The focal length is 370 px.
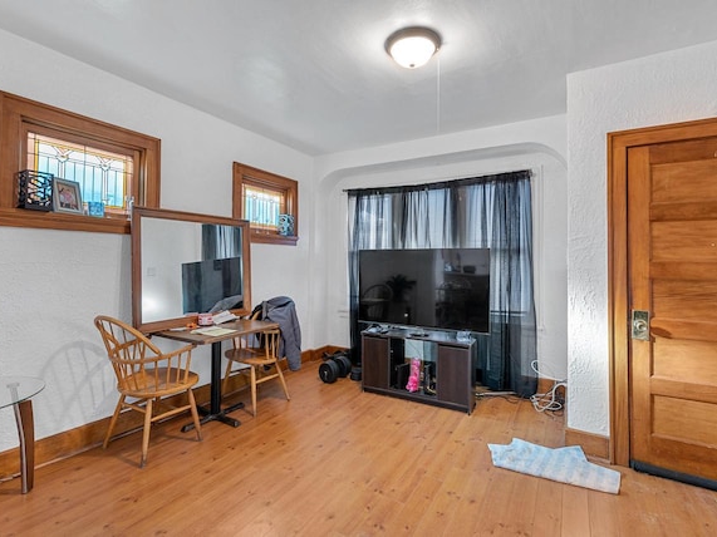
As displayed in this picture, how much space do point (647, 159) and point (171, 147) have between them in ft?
11.3

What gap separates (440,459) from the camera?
8.04 ft

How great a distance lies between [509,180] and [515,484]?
2690mm

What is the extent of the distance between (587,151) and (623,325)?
1159 mm

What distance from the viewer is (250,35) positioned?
2172 mm

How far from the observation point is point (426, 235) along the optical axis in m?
4.16

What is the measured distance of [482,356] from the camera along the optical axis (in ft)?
12.5

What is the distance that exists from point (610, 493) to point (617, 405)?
54 centimetres

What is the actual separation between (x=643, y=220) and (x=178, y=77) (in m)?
3.26

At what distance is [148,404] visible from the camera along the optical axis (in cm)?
245

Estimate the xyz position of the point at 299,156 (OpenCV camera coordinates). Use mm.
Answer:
(-703, -1346, 4488)

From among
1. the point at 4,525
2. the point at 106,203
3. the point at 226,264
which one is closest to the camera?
the point at 4,525

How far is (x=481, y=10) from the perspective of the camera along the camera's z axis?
6.31ft

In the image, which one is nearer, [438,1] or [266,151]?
[438,1]

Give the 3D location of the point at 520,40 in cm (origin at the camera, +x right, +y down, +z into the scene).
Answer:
(96, -135, 220)

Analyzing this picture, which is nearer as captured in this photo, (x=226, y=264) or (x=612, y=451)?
(x=612, y=451)

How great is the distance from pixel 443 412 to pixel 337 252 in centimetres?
241

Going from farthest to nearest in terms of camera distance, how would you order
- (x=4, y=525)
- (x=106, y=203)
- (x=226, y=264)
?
(x=226, y=264), (x=106, y=203), (x=4, y=525)

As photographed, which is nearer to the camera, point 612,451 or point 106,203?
point 612,451

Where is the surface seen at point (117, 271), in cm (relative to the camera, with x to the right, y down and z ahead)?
(-176, 2, 276)

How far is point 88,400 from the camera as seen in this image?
2614mm

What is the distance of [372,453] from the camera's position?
8.31ft

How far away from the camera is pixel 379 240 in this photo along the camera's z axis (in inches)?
174
